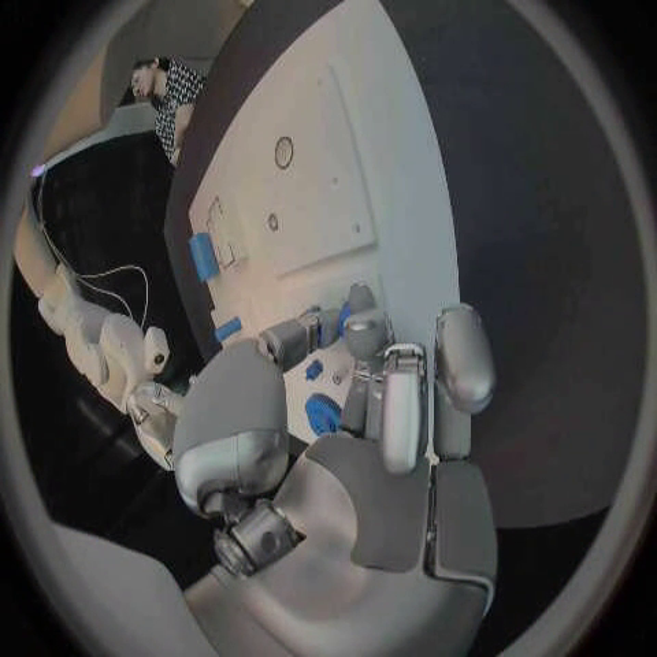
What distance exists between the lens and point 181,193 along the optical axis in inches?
11.37

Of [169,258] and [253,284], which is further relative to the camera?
[169,258]

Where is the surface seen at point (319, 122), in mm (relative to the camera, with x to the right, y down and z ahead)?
(-8, -119, 102)

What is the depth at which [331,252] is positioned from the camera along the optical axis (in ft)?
0.436

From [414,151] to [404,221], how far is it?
3.7 centimetres

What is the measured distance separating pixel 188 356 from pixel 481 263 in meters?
0.742

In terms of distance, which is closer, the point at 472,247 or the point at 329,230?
the point at 472,247

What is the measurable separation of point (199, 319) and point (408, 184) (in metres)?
0.505

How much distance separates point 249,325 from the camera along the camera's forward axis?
238mm

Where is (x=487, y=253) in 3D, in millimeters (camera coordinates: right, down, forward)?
(96, -37, 85)

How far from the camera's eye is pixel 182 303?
0.490 m

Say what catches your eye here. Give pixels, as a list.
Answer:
- peg (345, 319)

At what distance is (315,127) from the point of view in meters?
0.105

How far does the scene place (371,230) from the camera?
0.372ft

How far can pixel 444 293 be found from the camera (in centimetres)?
10.6

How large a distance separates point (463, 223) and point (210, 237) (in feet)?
0.998

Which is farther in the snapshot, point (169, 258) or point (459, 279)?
point (169, 258)

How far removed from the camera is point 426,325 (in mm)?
118
